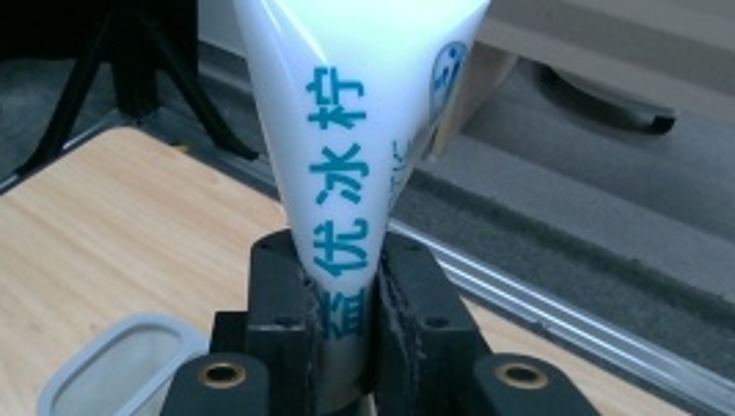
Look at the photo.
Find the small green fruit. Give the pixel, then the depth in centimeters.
I'd need a view that shows the small green fruit, and this one doesn't.

